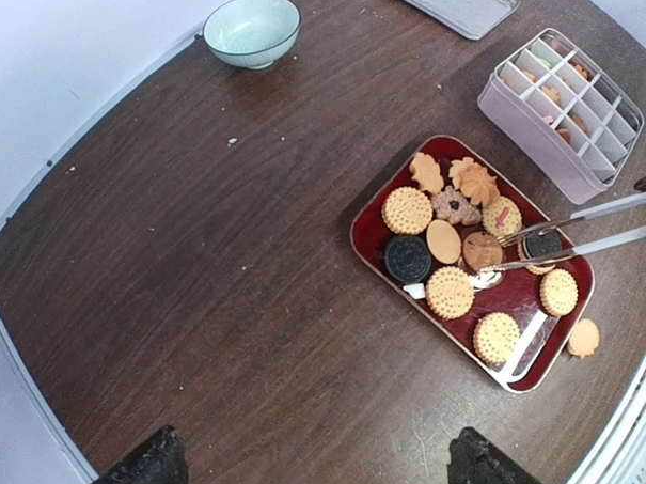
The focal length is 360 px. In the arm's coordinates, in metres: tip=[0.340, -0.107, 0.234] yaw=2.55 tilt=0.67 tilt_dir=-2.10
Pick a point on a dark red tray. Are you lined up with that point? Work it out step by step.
Dark red tray: pixel (514, 297)
Where the gripper would land if lowered vertically: (328, 385)
Offset right in the image: about 0.186 m
Offset up in the image: about 0.077 m
Image right, in the arm's axes = (cos(yaw), sin(yaw)) = (cos(2.55), sin(2.55)) = (-0.830, 0.558)
Image up, in the arm's axes = (-sin(yaw), cos(yaw)) = (-0.558, -0.830)
Move = offset right * image right + offset up * image up = 0.186 * (-0.830, 0.558) + 0.077 * (-0.558, -0.830) = (-0.197, 0.040) m
Target = tip + move = (0.340, -0.107) + (-0.197, 0.040) = (0.143, -0.067) m
Distance to move = sqrt((-0.197)^2 + 0.040^2) = 0.201 m
Lined up (within 0.02 m)? 0.201 >= 0.02, so no
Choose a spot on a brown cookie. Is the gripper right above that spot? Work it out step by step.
Brown cookie: pixel (452, 206)
Where the gripper would land if lowered vertically: (328, 385)
Offset right in the image: about 0.122 m
Offset up in the image: about 0.165 m
Image right, in the arm's axes = (cos(yaw), sin(yaw)) = (cos(2.55), sin(2.55)) = (-0.830, 0.558)
Image up, in the arm's axes = (-sin(yaw), cos(yaw)) = (-0.558, -0.830)
Move = offset right * image right + offset up * image up = 0.122 * (-0.830, 0.558) + 0.165 * (-0.558, -0.830) = (-0.193, -0.069) m
Target = tip + move = (0.340, -0.107) + (-0.193, -0.069) = (0.147, -0.176) m
Distance to move = sqrt((-0.193)^2 + (-0.069)^2) = 0.205 m
Lined up (within 0.02 m)? 0.205 >= 0.02, so no
